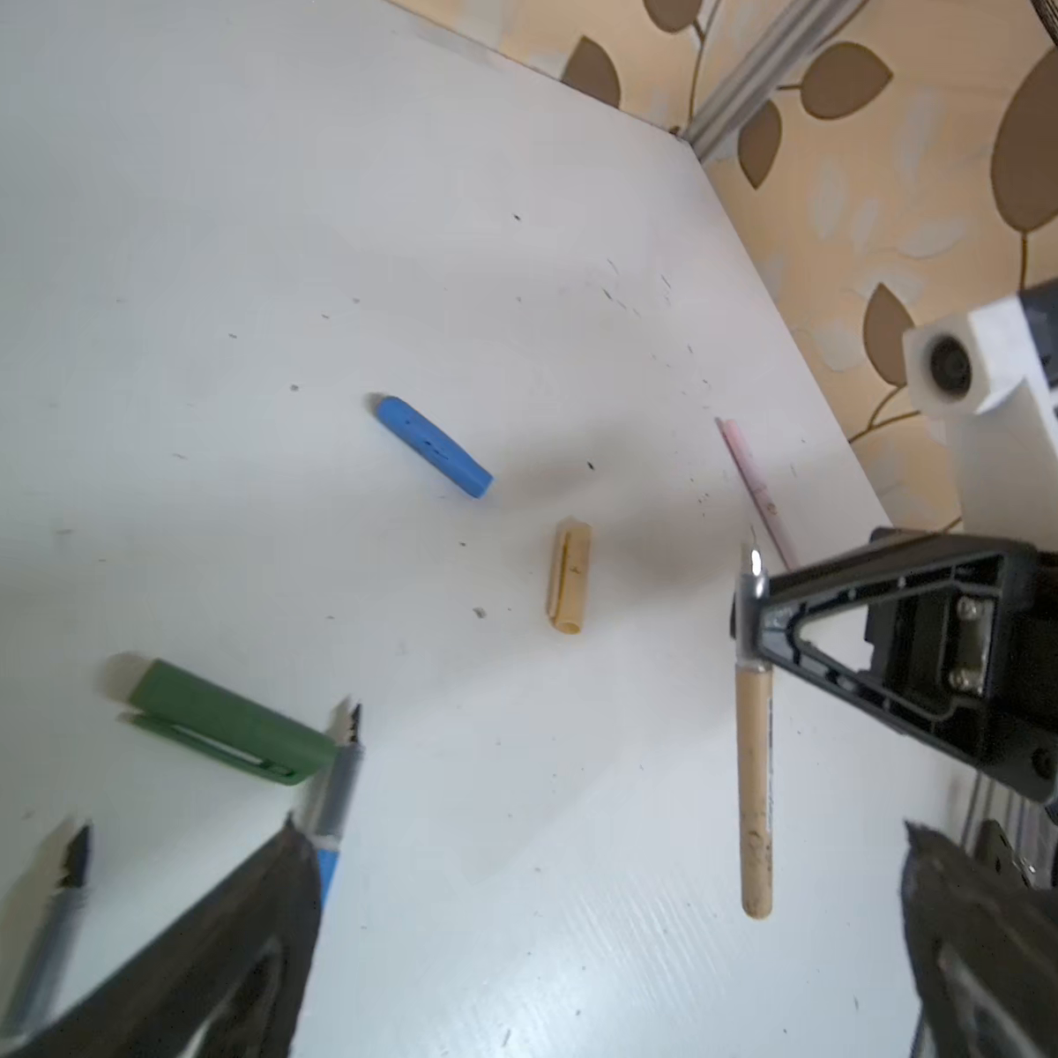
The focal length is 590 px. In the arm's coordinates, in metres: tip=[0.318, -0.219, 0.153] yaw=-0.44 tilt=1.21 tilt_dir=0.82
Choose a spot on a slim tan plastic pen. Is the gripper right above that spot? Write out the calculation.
Slim tan plastic pen: pixel (756, 796)
Spot straight below the gripper: (313, 931)
Error right in the image ≈ 0.092 m
Error up in the image ≈ 0.031 m
Image right, in the arm's axes = (cos(yaw), sin(yaw)) = (cos(-0.44), sin(-0.44)) = (0.905, -0.426)
Image up, in the arm's axes = (-sin(yaw), cos(yaw)) = (0.426, 0.905)
Move = error right · image right + error up · image up = 0.092 · (0.905, -0.426) + 0.031 · (0.426, 0.905) = (0.096, -0.011) m
New position = tip + move = (0.318, -0.219) + (0.096, -0.011) = (0.414, -0.230) m
Length of the move = √(0.096² + (-0.011)²) = 0.097 m
Lined up (within 0.02 m)? 0.097 ≥ 0.02, so no
